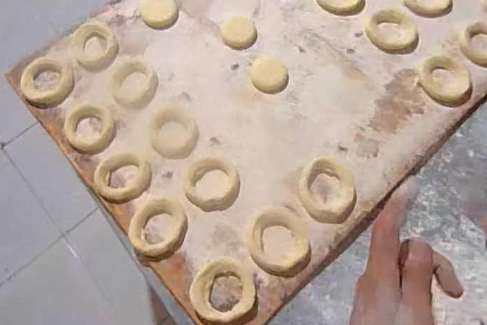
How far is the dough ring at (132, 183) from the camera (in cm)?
47.5
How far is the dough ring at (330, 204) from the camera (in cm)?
46.3
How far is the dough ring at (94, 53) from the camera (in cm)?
54.5
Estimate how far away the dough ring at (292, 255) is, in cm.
43.5
